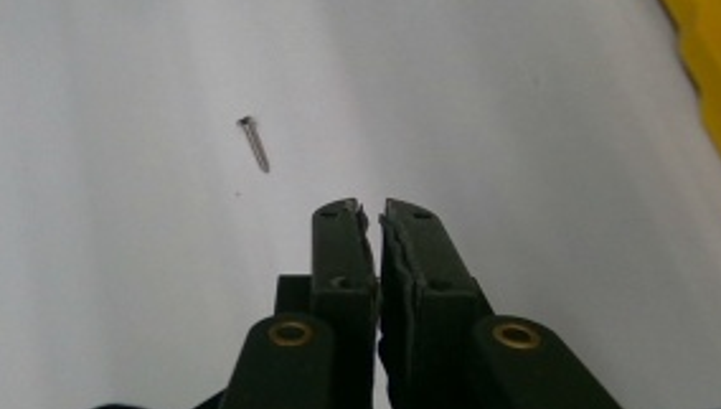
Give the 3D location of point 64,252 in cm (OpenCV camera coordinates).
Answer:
(-12.0, 2.0, 21.3)

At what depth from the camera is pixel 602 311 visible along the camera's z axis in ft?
0.629

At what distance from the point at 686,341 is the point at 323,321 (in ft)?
0.518

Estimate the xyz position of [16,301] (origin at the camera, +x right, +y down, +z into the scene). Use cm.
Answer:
(-13.8, 3.9, 20.8)

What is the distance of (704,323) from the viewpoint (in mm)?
188

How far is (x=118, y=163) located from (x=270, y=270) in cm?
8.2

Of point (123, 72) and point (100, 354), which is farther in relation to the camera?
point (123, 72)

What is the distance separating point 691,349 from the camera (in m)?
0.186

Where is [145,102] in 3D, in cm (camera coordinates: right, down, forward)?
(-9.3, -4.4, 23.1)

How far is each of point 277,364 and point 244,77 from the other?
0.185 meters

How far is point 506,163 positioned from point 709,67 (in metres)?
0.073

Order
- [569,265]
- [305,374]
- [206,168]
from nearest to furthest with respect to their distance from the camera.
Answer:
[305,374] → [569,265] → [206,168]

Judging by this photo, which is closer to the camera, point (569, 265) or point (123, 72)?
point (569, 265)

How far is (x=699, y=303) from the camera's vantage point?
0.190 metres

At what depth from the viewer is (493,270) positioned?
0.652 feet

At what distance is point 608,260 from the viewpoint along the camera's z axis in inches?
7.74

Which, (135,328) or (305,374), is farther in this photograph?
(135,328)

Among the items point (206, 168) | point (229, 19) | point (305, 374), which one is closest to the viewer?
point (305, 374)

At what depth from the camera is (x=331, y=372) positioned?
0.065m

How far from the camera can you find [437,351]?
7.7cm

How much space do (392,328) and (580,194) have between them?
13.9cm

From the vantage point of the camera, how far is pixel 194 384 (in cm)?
19.4

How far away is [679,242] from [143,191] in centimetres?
19.9
